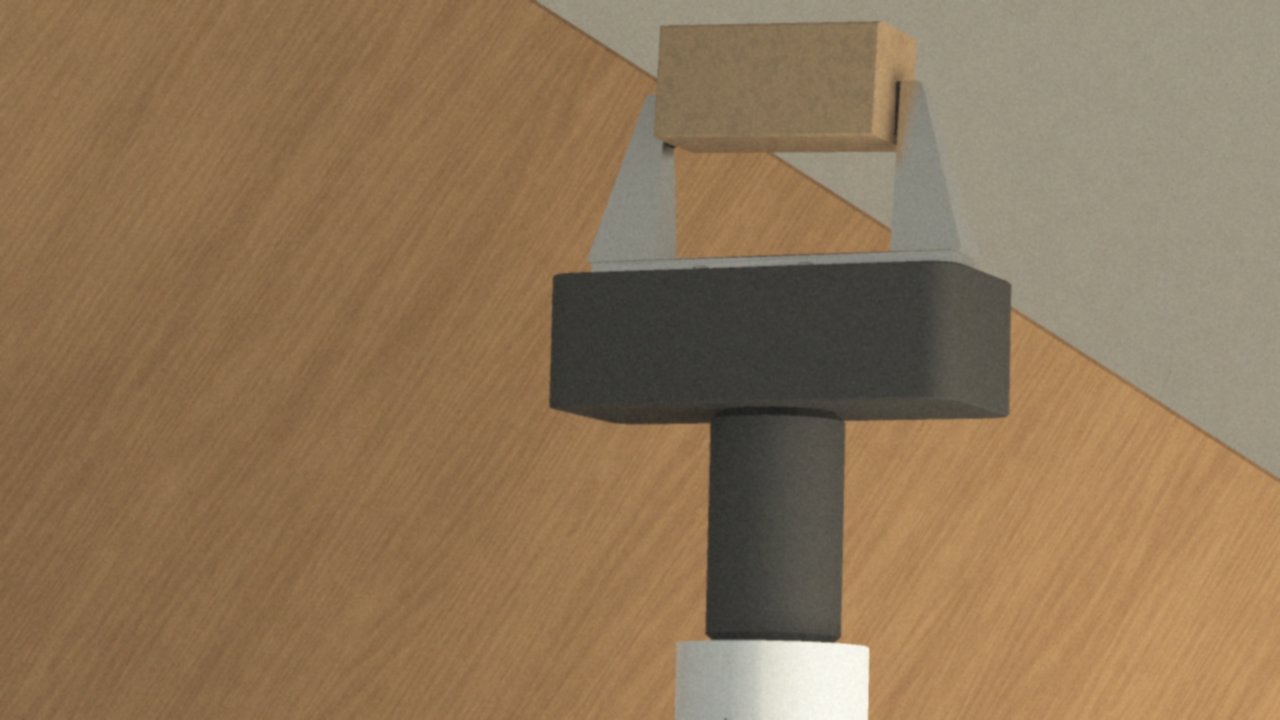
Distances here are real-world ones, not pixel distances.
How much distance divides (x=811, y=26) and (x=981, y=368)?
116 millimetres

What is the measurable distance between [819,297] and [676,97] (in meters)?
0.085

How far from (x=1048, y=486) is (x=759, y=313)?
272 mm

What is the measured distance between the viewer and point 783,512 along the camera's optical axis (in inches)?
50.07

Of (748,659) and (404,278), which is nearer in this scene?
(748,659)

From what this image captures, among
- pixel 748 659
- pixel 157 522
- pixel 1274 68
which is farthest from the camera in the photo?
pixel 1274 68

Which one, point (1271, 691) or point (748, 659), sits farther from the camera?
point (1271, 691)

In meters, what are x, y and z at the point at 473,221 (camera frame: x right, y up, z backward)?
(-0.059, 0.049, -1.511)

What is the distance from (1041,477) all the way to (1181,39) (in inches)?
39.67

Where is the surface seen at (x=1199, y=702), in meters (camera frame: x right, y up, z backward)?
(0.197, -0.120, -1.502)

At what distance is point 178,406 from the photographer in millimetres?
1490

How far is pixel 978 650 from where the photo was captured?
1.499 meters

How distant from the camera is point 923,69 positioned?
2.462 m

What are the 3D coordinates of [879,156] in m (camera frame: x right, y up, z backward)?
(0.137, 0.117, -2.450)

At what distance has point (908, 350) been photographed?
1249 mm

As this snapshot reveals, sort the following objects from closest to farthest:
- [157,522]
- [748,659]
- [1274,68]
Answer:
[748,659] < [157,522] < [1274,68]

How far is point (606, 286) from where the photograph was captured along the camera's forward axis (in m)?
1.291

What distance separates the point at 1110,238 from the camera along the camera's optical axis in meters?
2.453

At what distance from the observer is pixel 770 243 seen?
1.519m

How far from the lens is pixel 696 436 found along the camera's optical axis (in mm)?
1504

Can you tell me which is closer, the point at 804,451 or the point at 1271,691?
the point at 804,451

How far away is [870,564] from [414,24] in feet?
0.825
